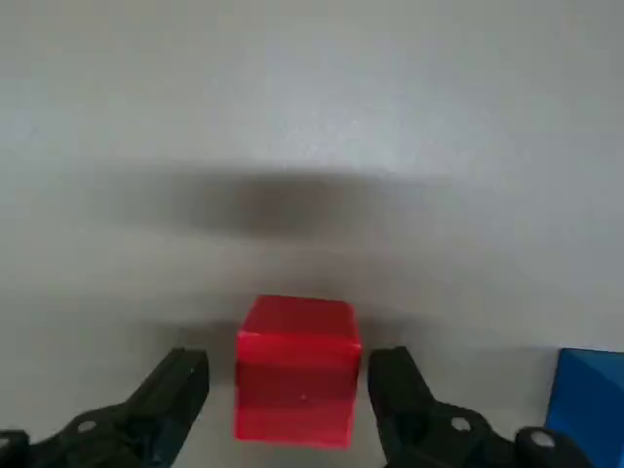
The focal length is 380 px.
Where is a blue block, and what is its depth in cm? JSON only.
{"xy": [586, 409], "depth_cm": 17.8}
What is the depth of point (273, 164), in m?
0.18
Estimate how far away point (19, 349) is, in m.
0.19
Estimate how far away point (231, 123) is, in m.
0.17
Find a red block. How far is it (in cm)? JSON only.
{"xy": [299, 348], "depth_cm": 14.4}
